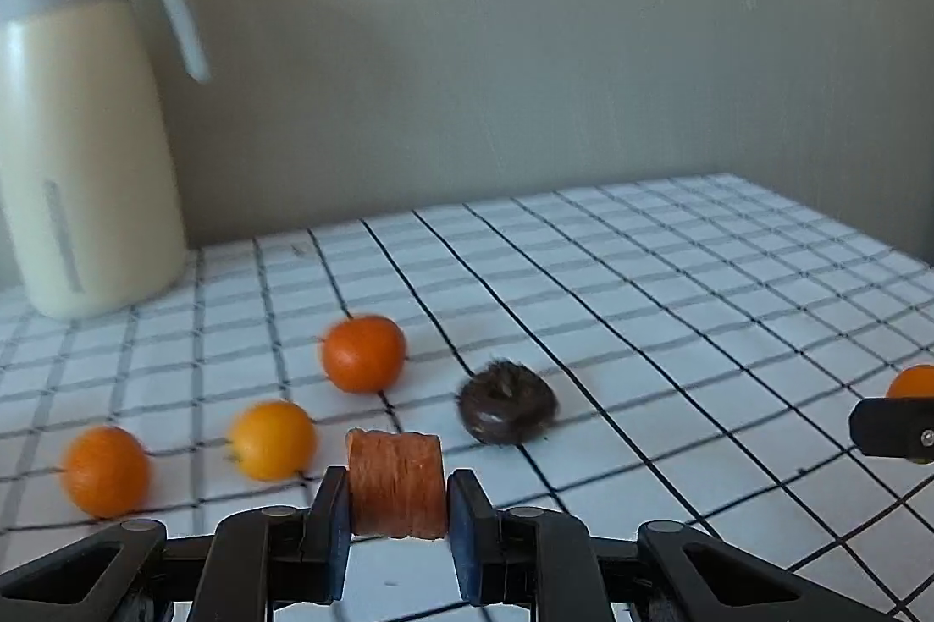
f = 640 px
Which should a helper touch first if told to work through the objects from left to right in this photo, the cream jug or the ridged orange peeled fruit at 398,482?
the cream jug
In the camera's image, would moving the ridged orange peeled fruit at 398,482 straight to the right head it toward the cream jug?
no
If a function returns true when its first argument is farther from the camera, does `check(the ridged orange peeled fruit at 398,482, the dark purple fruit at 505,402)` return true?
no
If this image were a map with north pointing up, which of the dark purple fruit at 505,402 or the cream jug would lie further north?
the cream jug
